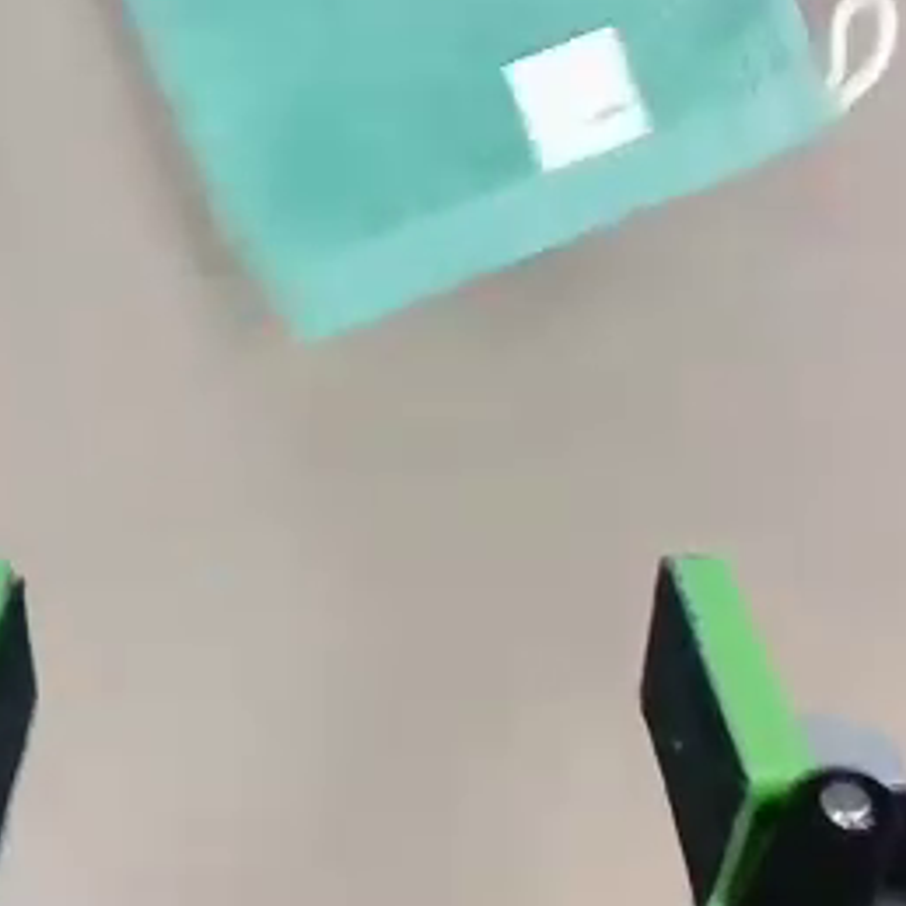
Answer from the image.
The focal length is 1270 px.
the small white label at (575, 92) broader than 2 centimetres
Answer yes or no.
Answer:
yes
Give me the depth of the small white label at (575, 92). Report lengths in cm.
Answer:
34.4 centimetres
